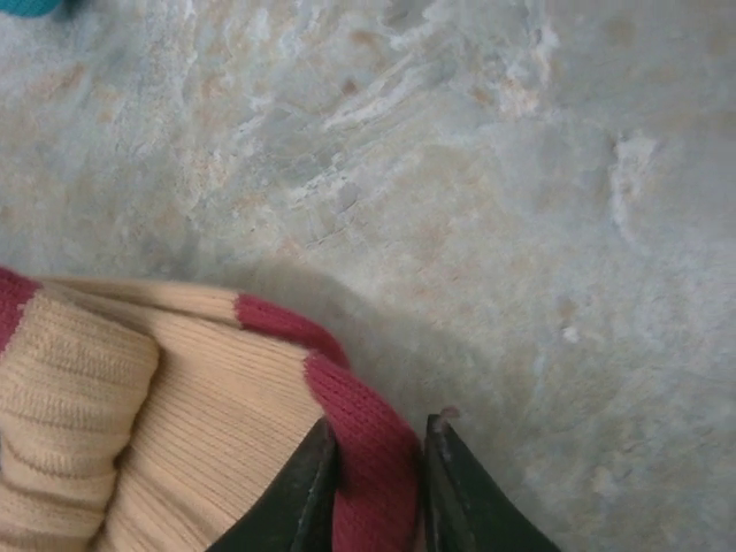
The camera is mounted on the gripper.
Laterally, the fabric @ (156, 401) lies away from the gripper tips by six centimetres to the left.
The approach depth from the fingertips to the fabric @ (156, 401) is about two centimetres.
